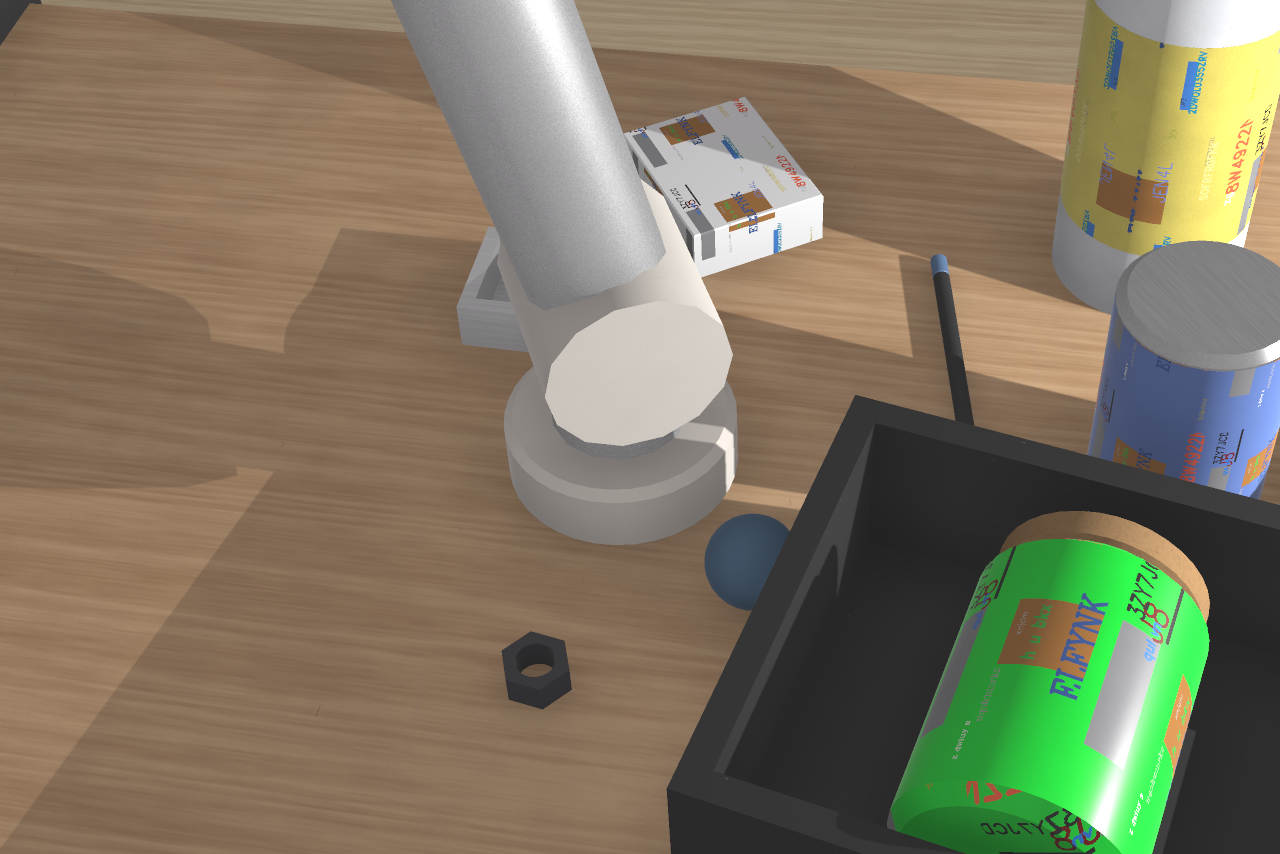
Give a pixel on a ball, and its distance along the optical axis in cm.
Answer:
[743,557], 79.1 cm

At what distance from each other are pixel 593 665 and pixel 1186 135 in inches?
13.33

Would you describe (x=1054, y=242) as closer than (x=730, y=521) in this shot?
No

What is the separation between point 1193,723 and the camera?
76.5 cm

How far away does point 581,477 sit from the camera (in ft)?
2.710

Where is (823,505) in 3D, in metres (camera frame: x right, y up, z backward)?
(0.070, -0.030, -0.756)

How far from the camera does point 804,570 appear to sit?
0.735 meters

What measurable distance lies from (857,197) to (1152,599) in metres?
0.349

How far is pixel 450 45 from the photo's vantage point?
0.669 meters

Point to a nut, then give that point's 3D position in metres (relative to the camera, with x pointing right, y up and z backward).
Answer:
[532, 655], at (-0.044, -0.093, -0.799)

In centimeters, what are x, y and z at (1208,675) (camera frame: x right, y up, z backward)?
(22.5, -9.8, -78.1)

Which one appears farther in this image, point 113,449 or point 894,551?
point 113,449

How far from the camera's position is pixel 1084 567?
709 millimetres

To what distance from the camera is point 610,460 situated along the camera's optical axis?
0.832 meters

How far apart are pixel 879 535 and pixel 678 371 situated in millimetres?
119

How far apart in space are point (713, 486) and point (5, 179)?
1.453ft

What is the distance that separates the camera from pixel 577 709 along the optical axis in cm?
78.7

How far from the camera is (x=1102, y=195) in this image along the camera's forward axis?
2.910ft

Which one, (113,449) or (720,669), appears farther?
(113,449)
